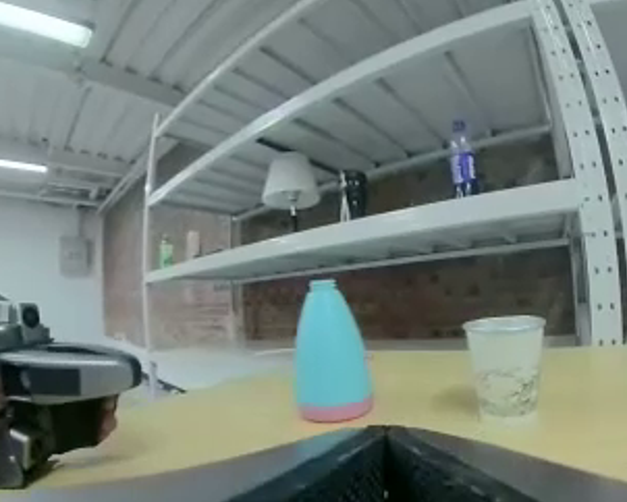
- In the actual world, the spot at (472, 262) is how far from the spot at (426, 249)? Report lengths in cm.
= 22.4
- In the actual world, the spot at (204, 28) is how far from the spot at (538, 222)? Report lengths in cm.
= 266.1
- In the actual world, the spot at (547, 181) is how far from the spot at (615, 57)? Report lengths in cm.
= 51.0
